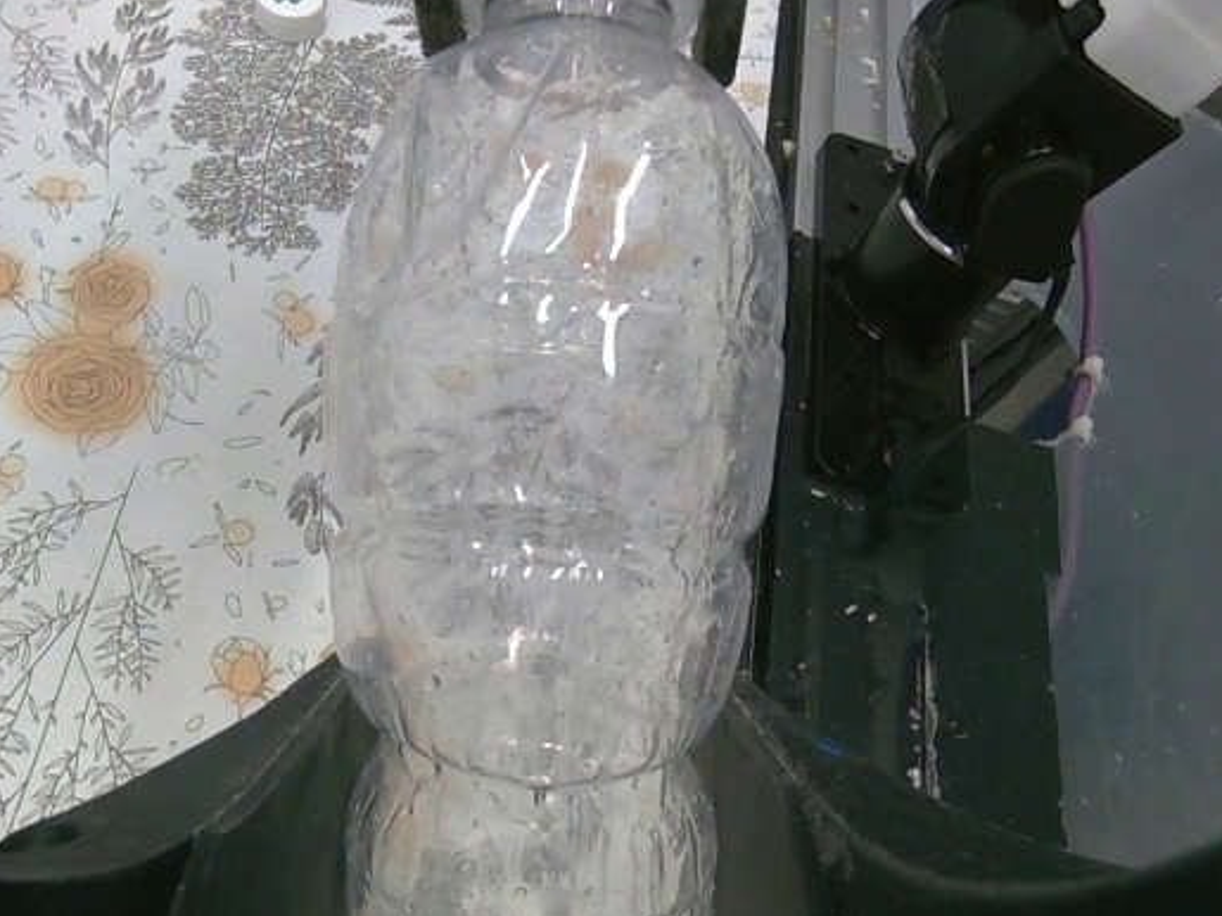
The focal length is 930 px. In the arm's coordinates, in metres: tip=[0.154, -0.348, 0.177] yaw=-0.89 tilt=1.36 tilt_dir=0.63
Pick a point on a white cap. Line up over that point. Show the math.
White cap: at (297, 15)
Where the gripper would land: (537, 669)
Offset right in the image ≈ -0.079 m
Offset up in the image ≈ 0.337 m
Image right, in the arm's axes = (cos(yaw), sin(yaw)) = (cos(-0.89), sin(-0.89)) = (0.629, -0.777)
Image up, in the arm's axes = (-sin(yaw), cos(yaw)) = (0.777, 0.629)
Move = offset right · image right + offset up · image up = -0.079 · (0.629, -0.777) + 0.337 · (0.777, 0.629) = (0.212, 0.273) m
Target = tip + move = (0.154, -0.348) + (0.212, 0.273) = (0.366, -0.075) m
Distance to move = √(0.212² + 0.273²) = 0.346 m
Lined up before moving (within 0.02 m)? 0.346 ≥ 0.02, so no
